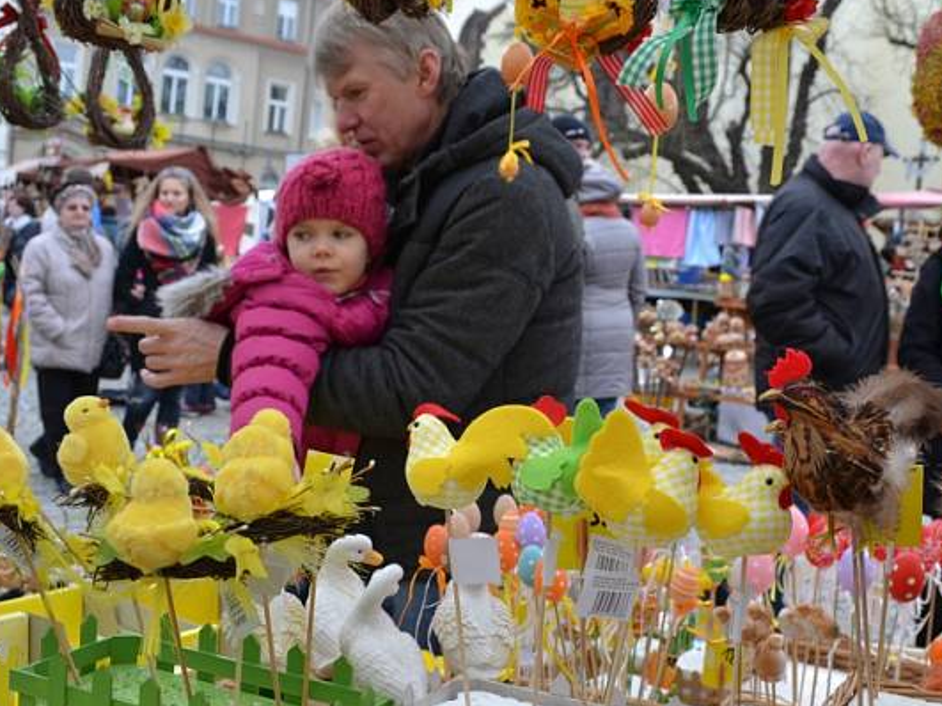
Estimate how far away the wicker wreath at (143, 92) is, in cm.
249.9
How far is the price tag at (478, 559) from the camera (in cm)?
107.3
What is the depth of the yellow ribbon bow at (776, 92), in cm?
117.6
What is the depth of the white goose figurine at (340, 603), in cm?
122.9
